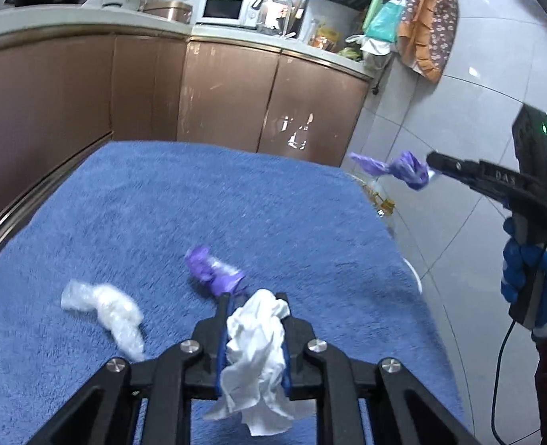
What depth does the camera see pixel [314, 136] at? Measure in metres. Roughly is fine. approximately 1.21 metres
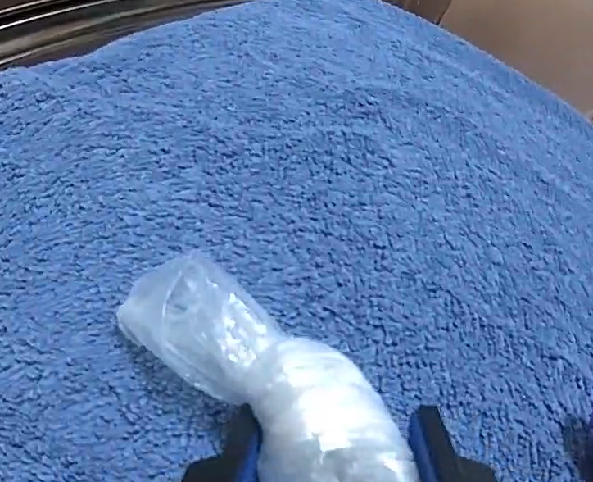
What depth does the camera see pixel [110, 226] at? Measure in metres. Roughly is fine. approximately 0.16 metres
